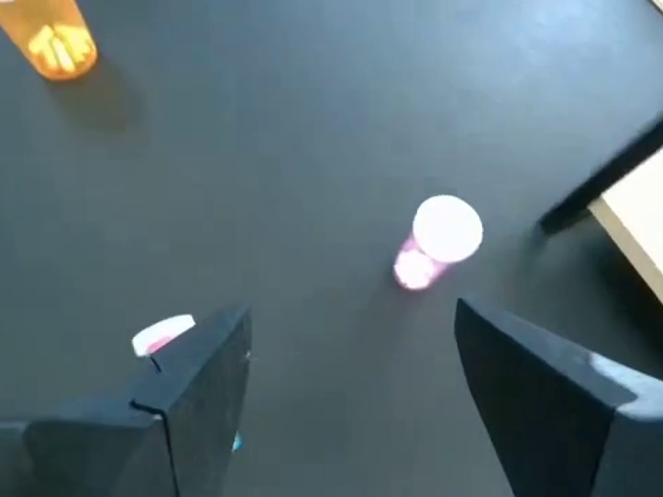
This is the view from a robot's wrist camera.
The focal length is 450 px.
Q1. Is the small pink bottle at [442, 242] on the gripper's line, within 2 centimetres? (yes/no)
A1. no

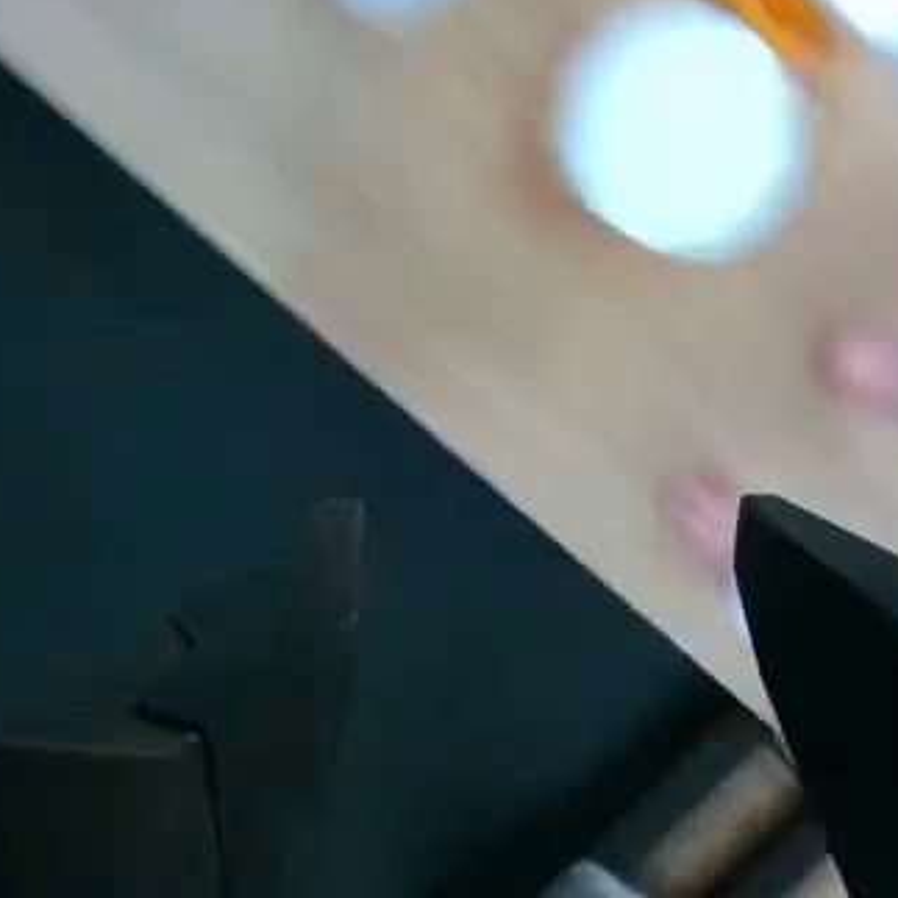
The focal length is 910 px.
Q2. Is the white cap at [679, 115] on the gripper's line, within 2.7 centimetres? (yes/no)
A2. no

